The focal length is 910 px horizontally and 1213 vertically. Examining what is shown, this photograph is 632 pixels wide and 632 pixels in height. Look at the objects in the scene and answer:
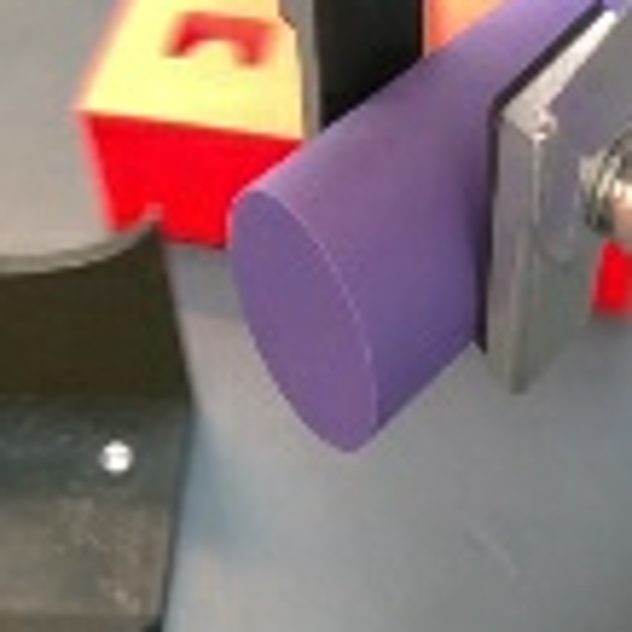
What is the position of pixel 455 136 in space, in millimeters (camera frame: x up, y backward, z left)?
(19, -132, -20)

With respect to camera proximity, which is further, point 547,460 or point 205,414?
point 205,414

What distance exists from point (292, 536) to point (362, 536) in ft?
0.081

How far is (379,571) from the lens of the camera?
0.311m

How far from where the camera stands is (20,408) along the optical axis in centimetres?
35.2

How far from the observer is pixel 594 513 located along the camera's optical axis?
1.038 ft

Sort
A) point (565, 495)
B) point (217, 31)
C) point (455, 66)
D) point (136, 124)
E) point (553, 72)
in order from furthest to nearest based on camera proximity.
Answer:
point (217, 31), point (136, 124), point (565, 495), point (455, 66), point (553, 72)

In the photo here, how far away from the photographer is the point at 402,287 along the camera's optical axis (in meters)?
0.125

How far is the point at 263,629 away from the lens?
0.994ft

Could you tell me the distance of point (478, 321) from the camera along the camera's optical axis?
0.138 meters

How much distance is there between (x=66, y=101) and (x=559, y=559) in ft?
0.968

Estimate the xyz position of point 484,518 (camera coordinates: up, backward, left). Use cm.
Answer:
(-5.5, -31.9, -6.1)

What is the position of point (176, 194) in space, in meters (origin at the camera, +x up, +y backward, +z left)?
(0.038, -0.391, 0.057)

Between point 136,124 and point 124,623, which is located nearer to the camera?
point 124,623

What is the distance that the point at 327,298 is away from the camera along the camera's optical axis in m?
0.124

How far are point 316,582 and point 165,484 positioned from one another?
0.202 feet

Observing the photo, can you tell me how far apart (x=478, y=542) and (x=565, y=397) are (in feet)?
0.204

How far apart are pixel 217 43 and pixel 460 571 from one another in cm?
19.7

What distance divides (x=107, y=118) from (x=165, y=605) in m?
0.152

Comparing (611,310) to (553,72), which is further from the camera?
(611,310)

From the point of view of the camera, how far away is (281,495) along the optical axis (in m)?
0.331

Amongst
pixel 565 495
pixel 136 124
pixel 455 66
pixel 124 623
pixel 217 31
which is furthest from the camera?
pixel 217 31

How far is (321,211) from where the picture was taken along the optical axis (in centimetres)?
12.3
